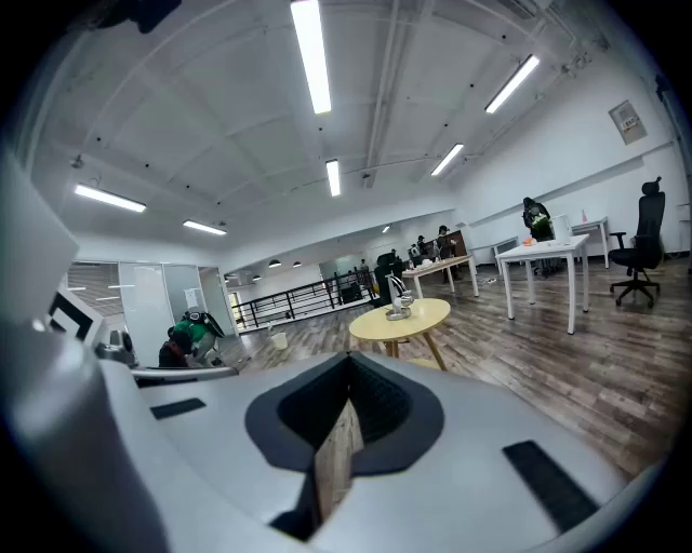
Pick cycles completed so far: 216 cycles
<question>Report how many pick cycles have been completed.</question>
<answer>216 cycles</answer>
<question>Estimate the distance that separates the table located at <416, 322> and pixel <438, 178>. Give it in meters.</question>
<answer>about 5.90 m</answer>
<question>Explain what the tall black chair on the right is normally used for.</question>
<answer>It is normally used for sitting on, such as when working at a desk.</answer>
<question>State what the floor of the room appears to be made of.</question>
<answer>The floor appears to be made of wood or wood-look planks.</answer>
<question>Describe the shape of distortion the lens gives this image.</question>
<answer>Wide fisheye curvature with dark corners</answer>
